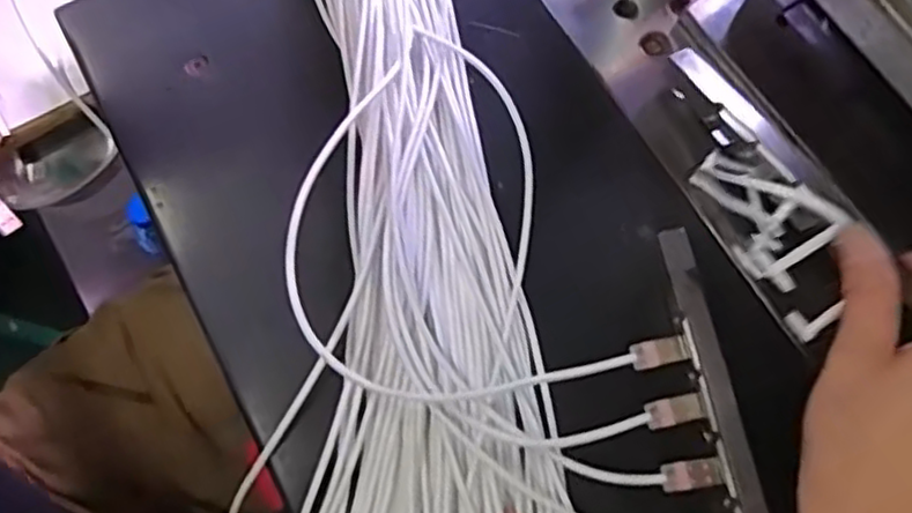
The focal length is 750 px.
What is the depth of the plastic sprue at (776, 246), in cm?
36.9
